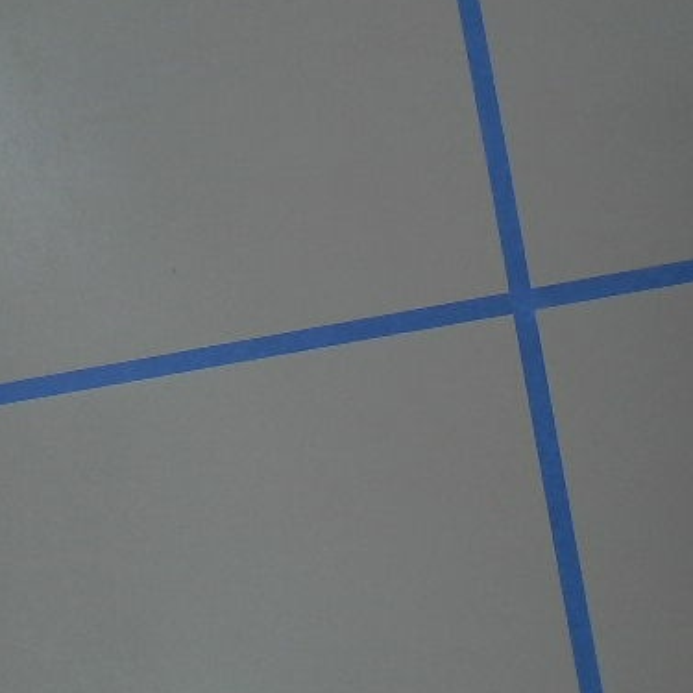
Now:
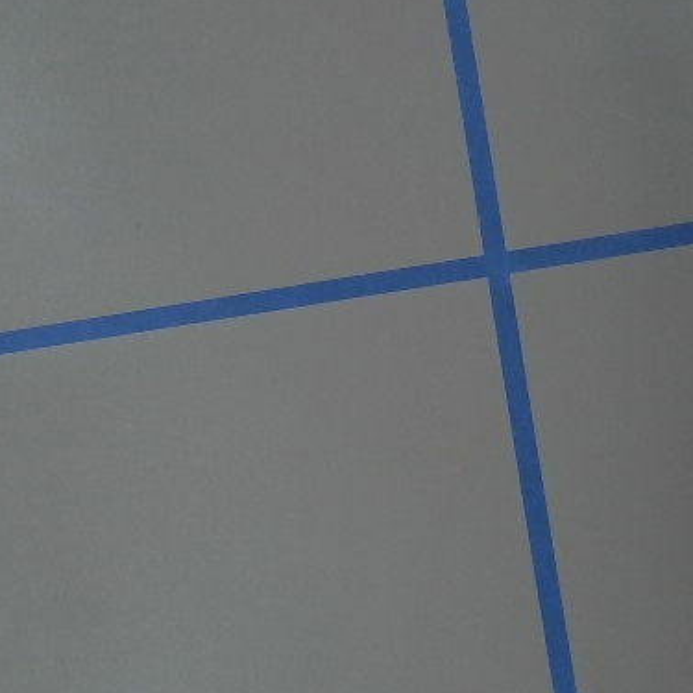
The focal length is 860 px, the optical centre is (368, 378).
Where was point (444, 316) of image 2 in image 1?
[471, 353]
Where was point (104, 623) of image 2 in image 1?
[147, 655]
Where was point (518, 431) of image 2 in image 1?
[546, 465]
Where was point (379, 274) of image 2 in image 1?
[407, 313]
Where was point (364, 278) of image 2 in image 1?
[393, 317]
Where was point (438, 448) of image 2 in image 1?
[468, 482]
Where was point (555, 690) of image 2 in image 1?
out of view
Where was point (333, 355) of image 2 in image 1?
[363, 393]
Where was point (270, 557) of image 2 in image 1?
[305, 590]
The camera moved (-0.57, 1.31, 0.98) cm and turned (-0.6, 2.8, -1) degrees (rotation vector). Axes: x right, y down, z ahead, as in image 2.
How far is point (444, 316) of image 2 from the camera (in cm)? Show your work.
Same point in image 1: (471, 353)
Lens distortion: small
With the camera's turn undone = (471, 353) rotated by (0.6, -2.8, 1) degrees = (429, 346)
Parallax in y = 346 − 316 = 30 px
Pixels from centre = 346 − 378 = -32 px
Depth = (focal length × move down − pixels from centre × move ahead) / parallax = (860 × 1.31 − (-32) × 0.98) / 30 = (1126.6 − (-31.36)) / 30 = 1157.96 / 30 = 38.6 cm
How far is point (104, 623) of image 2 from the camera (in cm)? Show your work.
Same point in image 1: (147, 655)
Lens distortion: small
With the camera's turn undone = (147, 655) rotated by (0.6, -2.8, 1) degrees = (98, 645)
Parallax in y = 645 − 623 = 22 px
Pixels from centre = 645 − 378 = 267 px
Depth = (focal length × move down − pixels from centre × move ahead) / parallax = (860 × 1.31 − 267 × 0.98) / 22 = (1126.6 − 261.66) / 22 = 864.94 / 22 = 39.3 cm
